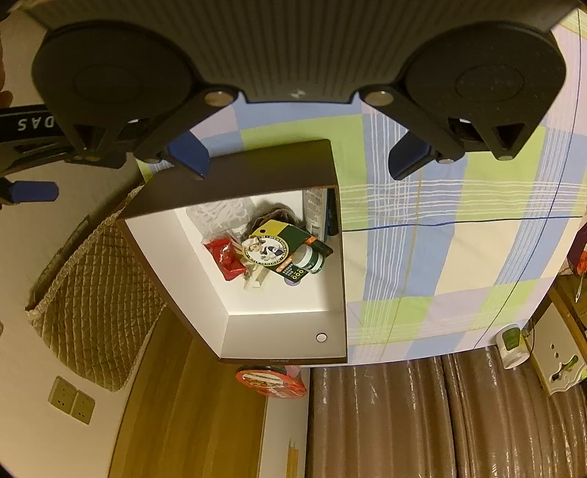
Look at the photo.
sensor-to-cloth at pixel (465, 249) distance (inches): 16.5
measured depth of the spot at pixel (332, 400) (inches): 55.2
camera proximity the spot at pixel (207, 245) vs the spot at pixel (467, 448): spot at pixel (207, 245)
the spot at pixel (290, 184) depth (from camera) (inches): 9.4
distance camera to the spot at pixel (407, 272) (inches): 18.1
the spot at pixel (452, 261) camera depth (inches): 17.3
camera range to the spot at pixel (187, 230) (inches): 16.6
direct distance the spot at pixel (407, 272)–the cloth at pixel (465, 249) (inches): 4.5
